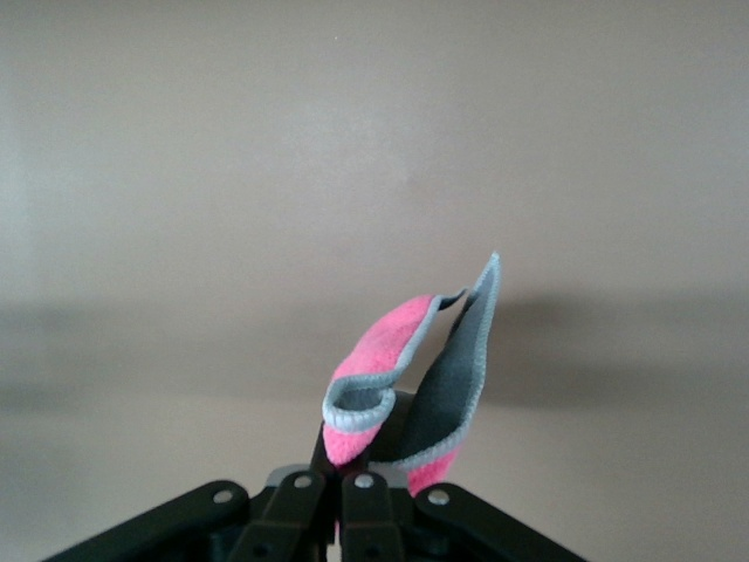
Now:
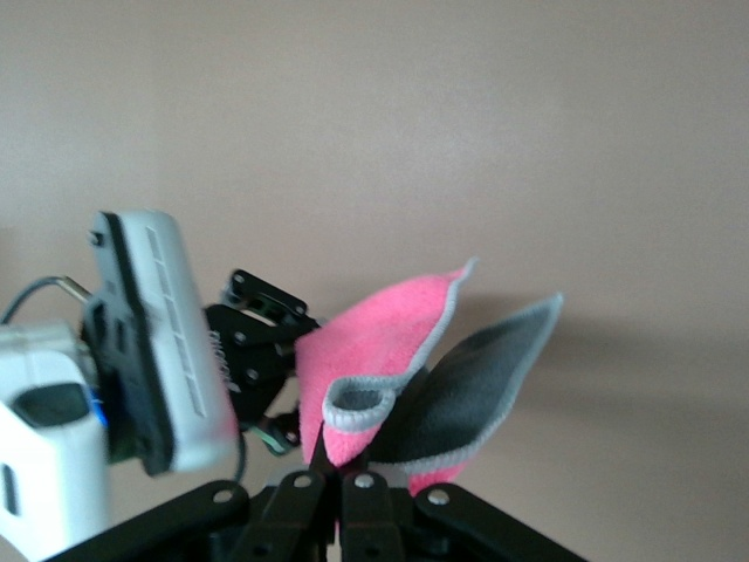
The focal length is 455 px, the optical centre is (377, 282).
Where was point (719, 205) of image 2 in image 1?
[548, 277]
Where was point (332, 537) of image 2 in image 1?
on the gripper
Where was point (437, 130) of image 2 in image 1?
[294, 211]
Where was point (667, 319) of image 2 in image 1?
[514, 381]
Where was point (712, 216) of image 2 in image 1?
[543, 287]
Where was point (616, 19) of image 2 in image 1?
[445, 109]
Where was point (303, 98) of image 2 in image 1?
[168, 181]
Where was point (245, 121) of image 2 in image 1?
[113, 202]
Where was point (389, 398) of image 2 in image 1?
moved
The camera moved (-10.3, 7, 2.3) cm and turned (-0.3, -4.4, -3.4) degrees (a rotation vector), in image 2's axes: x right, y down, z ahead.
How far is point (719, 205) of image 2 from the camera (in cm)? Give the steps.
Same point in image 1: (548, 277)
Lens distortion: small
Without the rotation = (548, 277) rotated by (0.3, 4.4, 3.4) degrees = (589, 286)
Shift in x = 589 − 719 = -130 px
Pixels from centre = 589 − 377 = 212 px
Depth = (focal length × move right − pixels from centre × move ahead) / shift = (455 × (-10.3) − 212 × 2.3) / (-130) = (-4686.5 − 487.6) / (-130) = -5174.1 / (-130) = 39.8 cm
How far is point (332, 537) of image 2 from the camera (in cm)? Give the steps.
Same point in image 1: it moves with the camera, so can't triangulate
Depth by eye ≈ 12.7 cm
